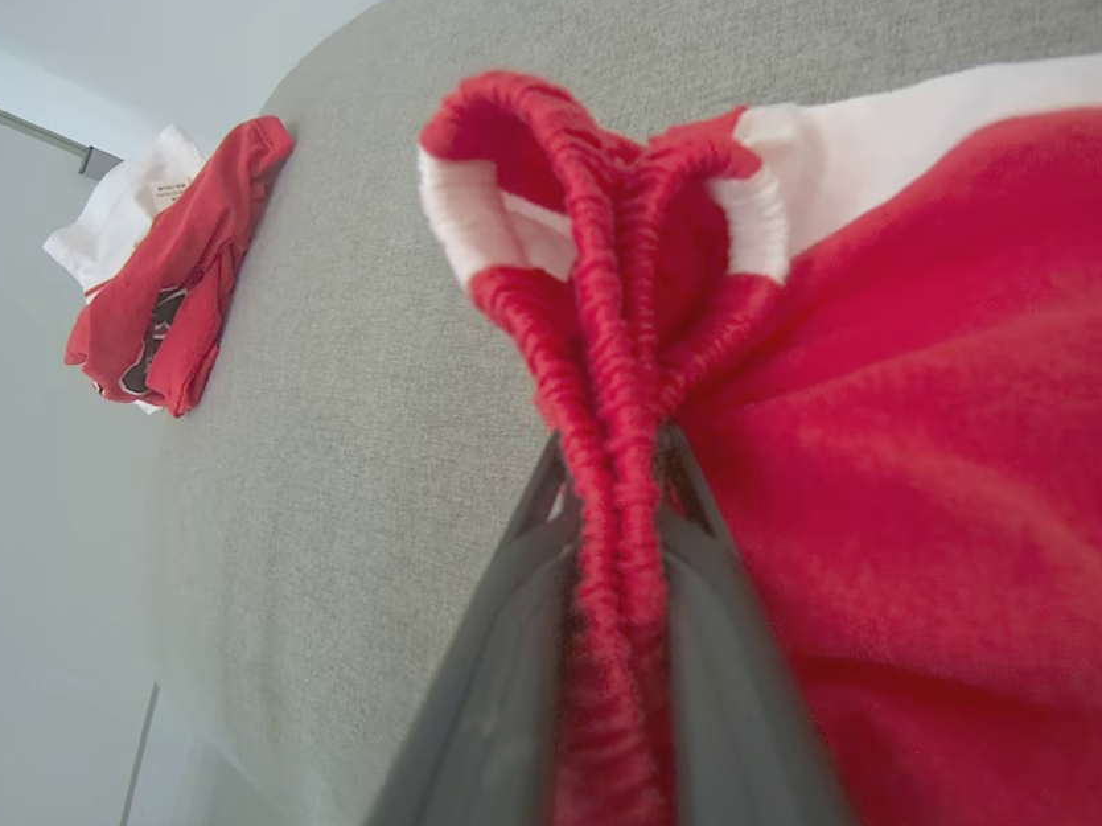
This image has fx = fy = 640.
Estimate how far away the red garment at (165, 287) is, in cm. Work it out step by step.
Actual size ≈ 18.0 cm
Endpoints: (122, 401), (220, 145)
Size in pixels = √((220 − 122)² + (401 − 145)²) = 274 px
Distance = focal length × actual size / size in pixels = 640 × 18.0 / 274 = 42.0 cm
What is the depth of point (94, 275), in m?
0.445
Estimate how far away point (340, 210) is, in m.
0.336
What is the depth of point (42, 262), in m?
0.894
